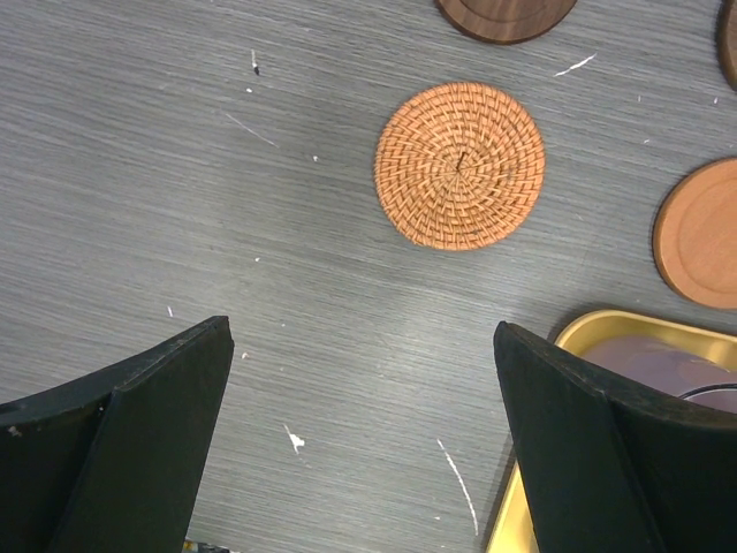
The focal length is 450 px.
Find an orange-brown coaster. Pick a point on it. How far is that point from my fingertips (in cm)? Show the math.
Where the fingertips would meet: at (362, 330), depth: about 14.9 cm
Orange-brown coaster: at (694, 236), depth: about 26.5 cm
Forward = object depth - fingertip depth = 26.5 - 14.9 = 11.6 cm
Right of the fingertips: about 19.6 cm
Down from the fingertips: about -4.2 cm
Total distance = sqrt(forward^2 + right^2 + down^2) = sqrt(11.6^2 + 19.6^2 + (-4.2)^2) = 23.2 cm
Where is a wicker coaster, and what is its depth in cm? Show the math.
Position in the image: (458, 167)
Edges: (374, 166), (544, 166)
Size in the image = 544 - 374 = 170 px
Real size: about 9.8 cm
Depth = focal length * real size / size in the image = 450 * 9.8 / 170 = 25.9 cm
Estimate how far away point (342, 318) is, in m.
0.290
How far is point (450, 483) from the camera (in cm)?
30.9
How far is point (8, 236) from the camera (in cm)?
29.0
